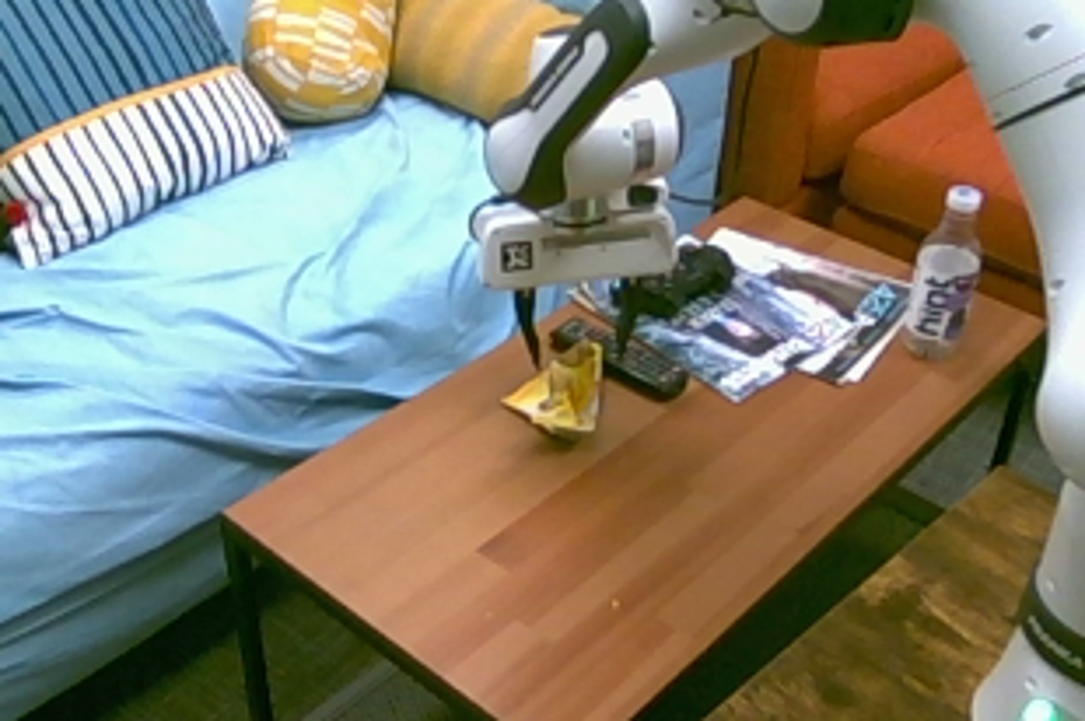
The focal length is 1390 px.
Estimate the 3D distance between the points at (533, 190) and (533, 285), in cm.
21.4
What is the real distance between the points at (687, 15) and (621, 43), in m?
0.055
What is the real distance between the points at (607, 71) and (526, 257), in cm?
32.9
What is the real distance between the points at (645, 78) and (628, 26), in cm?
4.7
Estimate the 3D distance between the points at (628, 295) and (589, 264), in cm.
5.9
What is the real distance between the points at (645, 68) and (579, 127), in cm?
8.3
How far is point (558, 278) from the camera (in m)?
1.379
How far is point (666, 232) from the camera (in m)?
1.367
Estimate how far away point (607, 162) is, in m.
1.195
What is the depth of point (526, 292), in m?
1.390
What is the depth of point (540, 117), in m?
1.141
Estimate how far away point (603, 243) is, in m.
1.371
